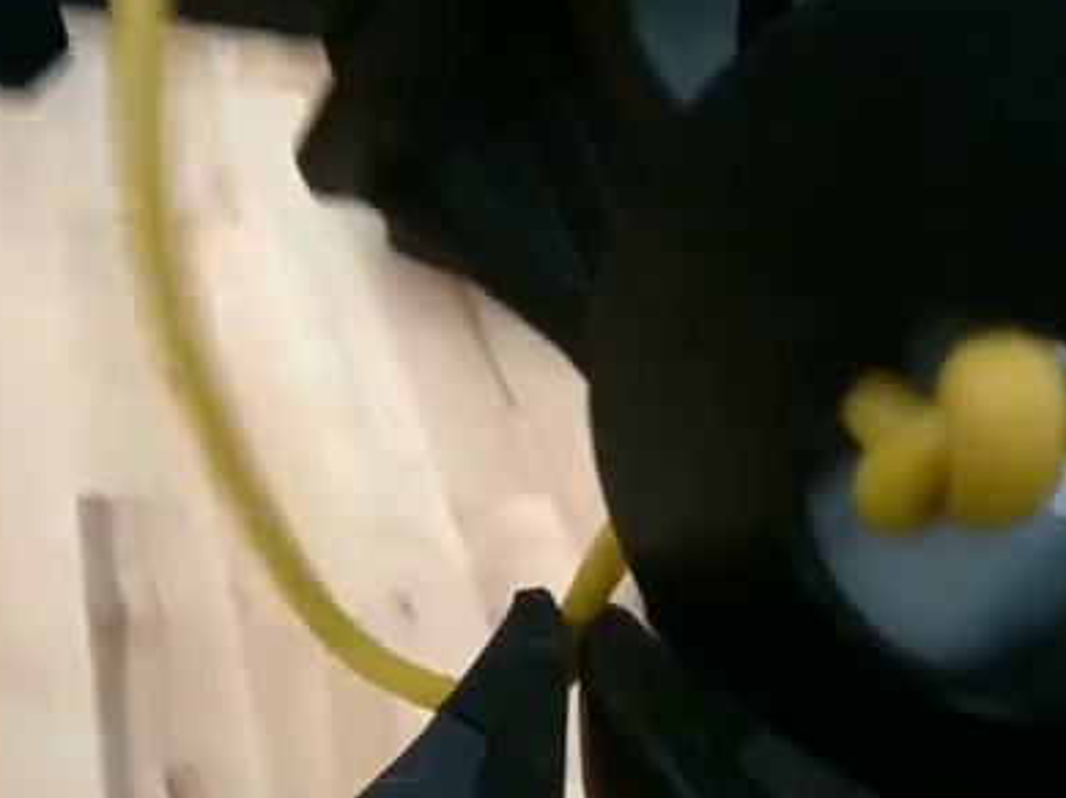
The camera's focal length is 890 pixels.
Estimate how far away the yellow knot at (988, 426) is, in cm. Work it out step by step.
Real size ≈ 1.4 cm
Opposite edges: (959, 347), (1022, 519)
Size in pixels = √((1022 − 959)² + (519 − 347)²) = 183 px
Distance from the camera = focal length × real size ÷ size in pixels = 890 × 1.4 ÷ 183 = 6.8 cm
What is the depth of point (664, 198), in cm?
8.4
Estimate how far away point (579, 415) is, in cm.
38.7
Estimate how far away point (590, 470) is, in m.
0.37
